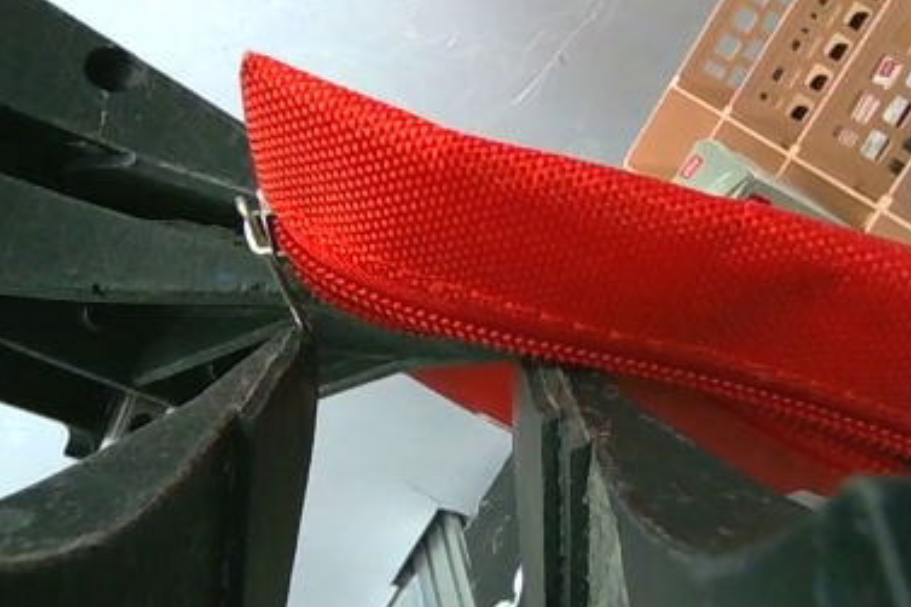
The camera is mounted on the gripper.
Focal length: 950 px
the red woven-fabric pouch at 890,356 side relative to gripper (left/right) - Right.
